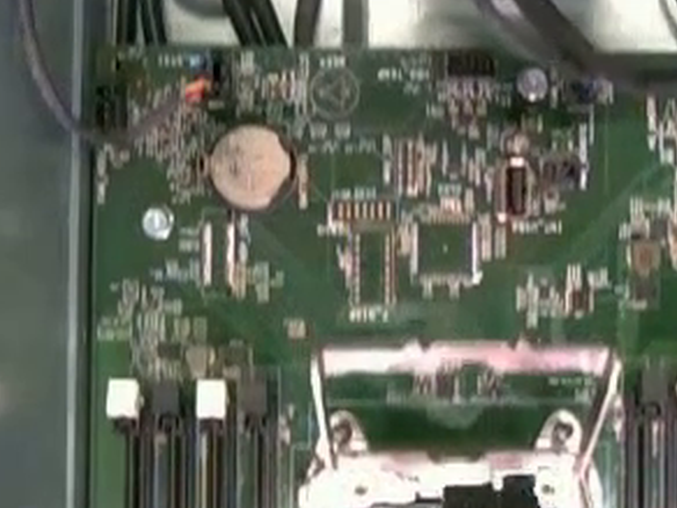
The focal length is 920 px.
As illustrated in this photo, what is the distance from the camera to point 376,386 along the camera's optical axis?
0.238m

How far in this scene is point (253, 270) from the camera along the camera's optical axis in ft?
0.779

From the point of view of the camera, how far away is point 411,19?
0.243m

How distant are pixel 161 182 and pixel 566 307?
107mm

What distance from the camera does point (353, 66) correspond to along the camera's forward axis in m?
0.232

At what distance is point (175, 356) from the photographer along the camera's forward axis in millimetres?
241

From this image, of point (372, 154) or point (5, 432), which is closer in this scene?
point (5, 432)

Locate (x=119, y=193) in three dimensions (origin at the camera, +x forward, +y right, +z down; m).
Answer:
(0.238, -0.055, -0.016)

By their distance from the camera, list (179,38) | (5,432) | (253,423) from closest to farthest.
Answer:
(5,432) < (253,423) < (179,38)

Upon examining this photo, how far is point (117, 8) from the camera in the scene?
0.806ft

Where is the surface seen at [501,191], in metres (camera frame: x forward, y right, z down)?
(0.228, 0.041, -0.016)

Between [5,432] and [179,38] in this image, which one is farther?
[179,38]

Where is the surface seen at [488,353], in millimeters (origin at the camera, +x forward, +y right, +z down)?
(235, 38, 25)

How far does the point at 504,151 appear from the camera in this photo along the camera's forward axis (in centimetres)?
23.0

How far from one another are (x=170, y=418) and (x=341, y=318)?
0.047 metres

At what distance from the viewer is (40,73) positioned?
0.197 metres

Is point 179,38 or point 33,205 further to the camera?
point 179,38

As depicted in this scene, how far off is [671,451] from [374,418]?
0.075 m

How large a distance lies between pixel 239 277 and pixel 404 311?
0.042m

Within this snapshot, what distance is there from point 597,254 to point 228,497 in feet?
0.362

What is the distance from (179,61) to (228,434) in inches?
3.68

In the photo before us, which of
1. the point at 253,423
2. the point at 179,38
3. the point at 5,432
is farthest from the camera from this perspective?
the point at 179,38

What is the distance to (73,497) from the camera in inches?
9.37
